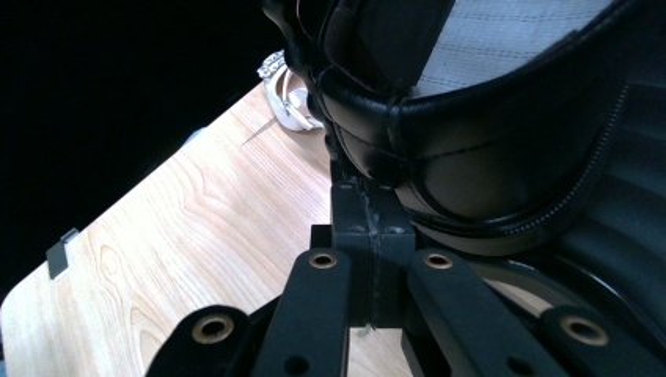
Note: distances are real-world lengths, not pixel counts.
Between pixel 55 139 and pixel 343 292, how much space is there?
0.567 meters

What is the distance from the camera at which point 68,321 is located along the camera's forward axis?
12.94 inches

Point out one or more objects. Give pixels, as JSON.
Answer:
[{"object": "zipped shell", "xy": [621, 189]}, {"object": "black leather shoe", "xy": [472, 172]}]

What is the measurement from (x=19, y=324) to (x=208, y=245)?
8.50 inches

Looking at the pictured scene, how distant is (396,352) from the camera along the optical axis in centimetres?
23.1

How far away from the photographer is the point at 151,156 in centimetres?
51.9

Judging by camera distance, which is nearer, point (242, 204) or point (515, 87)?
point (515, 87)

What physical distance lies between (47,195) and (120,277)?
0.827 ft

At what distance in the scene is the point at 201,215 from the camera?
0.351 meters

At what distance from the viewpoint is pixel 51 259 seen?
0.381 meters

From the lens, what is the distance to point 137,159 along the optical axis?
1.689ft

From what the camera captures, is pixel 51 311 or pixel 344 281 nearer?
pixel 344 281

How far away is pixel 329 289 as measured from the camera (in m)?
0.063

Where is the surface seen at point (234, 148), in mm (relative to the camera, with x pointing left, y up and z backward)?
(112, 46, -392)

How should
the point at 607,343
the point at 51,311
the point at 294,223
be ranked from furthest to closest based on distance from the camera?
1. the point at 51,311
2. the point at 294,223
3. the point at 607,343

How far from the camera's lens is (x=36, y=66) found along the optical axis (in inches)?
17.16

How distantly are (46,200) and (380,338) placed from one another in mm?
508

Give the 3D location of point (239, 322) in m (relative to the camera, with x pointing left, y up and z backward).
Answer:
(0.015, -0.022, -0.055)
